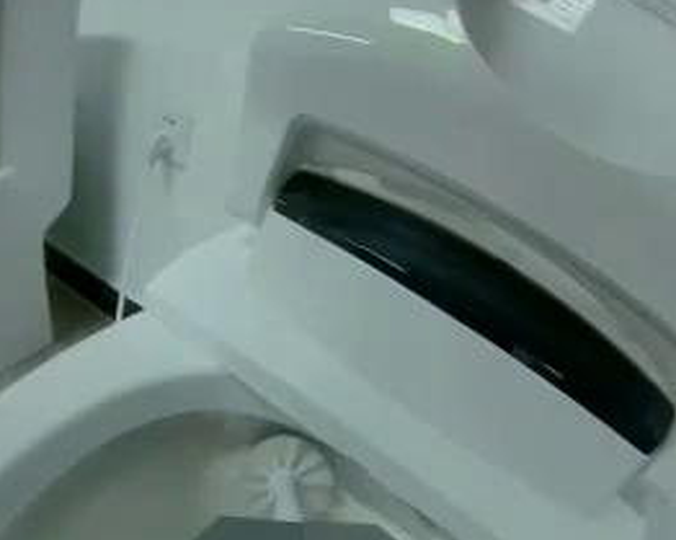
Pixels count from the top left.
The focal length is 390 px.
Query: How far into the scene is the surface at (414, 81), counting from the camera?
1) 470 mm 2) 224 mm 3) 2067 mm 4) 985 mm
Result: 2
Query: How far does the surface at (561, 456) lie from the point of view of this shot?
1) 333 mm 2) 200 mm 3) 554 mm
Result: 2
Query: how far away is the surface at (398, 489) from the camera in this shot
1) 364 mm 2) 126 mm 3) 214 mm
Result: 3
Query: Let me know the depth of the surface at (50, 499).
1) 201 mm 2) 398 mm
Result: 1
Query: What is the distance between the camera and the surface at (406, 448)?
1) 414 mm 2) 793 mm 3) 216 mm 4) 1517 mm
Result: 3
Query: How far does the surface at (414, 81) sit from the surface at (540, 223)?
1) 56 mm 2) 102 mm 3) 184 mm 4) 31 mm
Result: 2
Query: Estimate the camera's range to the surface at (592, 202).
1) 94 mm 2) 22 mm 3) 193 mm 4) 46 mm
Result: 3
